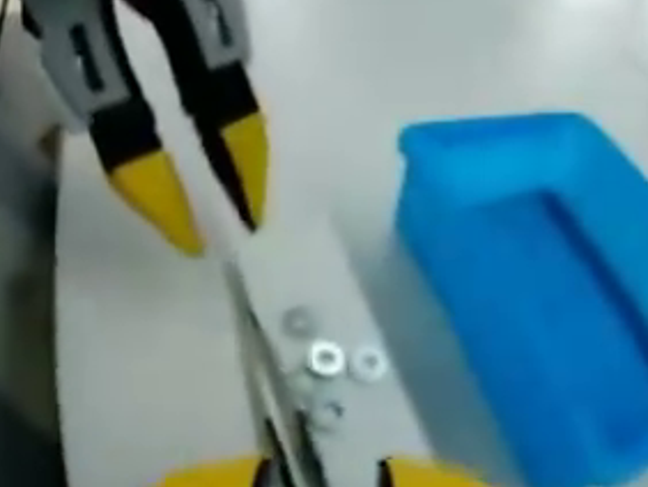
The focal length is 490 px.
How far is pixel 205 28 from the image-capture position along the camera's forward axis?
174mm

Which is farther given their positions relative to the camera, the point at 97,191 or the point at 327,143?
the point at 327,143

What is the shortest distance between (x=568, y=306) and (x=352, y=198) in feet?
0.413

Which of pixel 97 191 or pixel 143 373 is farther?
pixel 97 191

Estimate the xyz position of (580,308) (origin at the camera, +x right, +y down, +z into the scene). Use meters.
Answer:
(0.127, 0.034, 0.218)

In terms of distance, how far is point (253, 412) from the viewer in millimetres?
179

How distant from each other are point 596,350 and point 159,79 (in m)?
0.326

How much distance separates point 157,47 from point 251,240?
0.228 meters

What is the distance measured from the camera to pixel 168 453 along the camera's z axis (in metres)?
0.164

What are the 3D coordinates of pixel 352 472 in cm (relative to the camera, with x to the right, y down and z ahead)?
(1.1, 8.5, 16.7)

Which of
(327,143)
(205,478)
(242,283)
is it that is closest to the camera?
(205,478)

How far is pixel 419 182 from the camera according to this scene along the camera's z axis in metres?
0.209

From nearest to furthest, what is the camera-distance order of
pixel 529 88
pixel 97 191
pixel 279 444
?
pixel 279 444 → pixel 97 191 → pixel 529 88

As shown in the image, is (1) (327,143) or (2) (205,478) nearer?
(2) (205,478)

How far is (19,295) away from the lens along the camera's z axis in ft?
0.691

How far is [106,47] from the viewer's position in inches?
6.09

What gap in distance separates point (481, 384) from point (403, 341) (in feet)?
0.127

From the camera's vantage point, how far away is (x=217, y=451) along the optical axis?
16.7 cm

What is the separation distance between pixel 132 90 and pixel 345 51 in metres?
0.249

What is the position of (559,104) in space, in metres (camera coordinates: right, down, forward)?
(0.192, -0.111, 0.353)

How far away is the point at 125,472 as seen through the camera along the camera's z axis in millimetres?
156

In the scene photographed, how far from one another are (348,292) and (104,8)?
6.23 inches

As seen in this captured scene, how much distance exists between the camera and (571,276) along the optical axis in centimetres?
23.1
